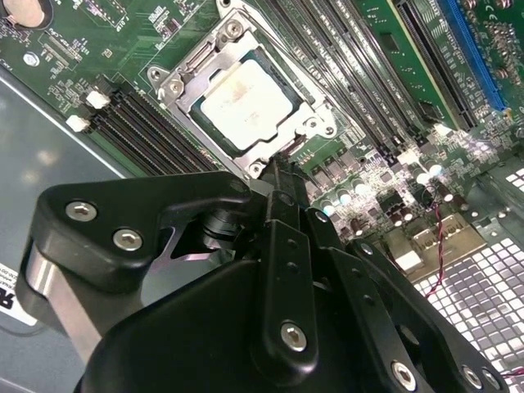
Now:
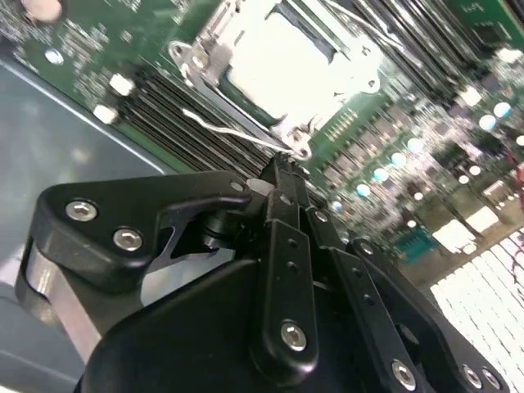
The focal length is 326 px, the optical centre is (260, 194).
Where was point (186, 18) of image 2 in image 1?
[168, 47]
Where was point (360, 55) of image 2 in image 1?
[323, 105]
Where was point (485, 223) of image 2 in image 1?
[409, 263]
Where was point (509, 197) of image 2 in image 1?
[434, 243]
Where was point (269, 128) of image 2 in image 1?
[233, 157]
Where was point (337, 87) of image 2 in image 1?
[299, 129]
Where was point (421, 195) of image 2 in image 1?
[361, 231]
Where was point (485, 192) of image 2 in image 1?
[414, 237]
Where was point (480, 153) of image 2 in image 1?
[415, 201]
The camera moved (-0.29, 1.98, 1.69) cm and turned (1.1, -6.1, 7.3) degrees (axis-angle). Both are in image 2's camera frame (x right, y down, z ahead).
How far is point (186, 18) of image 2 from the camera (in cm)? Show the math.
Same point in image 1: (168, 47)
Lens distortion: small
With the camera's turn undone = (168, 47) rotated by (-1.1, 6.1, -7.3) degrees = (188, 68)
Disparity in y = 68 - 18 = 50 px
Pixels from centre = 68 - 194 = -126 px
Depth = (focal length * move down - pixels from centre * move ahead) / disparity = (326 * 1.98 - (-126) * 1.69) / 50 = (645.48 - (-212.94)) / 50 = 858.42 / 50 = 17.2 cm
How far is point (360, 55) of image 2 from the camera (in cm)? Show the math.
Same point in image 1: (323, 105)
Lens distortion: small
With the camera's turn undone = (323, 105) rotated by (-1.1, 6.1, -7.3) degrees = (348, 100)
Disparity in y = 100 - 55 = 45 px
Pixels from centre = 100 - 194 = -94 px
Depth = (focal length * move down - pixels from centre * move ahead) / disparity = (326 * 1.98 - (-94) * 1.69) / 45 = (645.48 - (-158.86)) / 45 = 804.34 / 45 = 17.9 cm
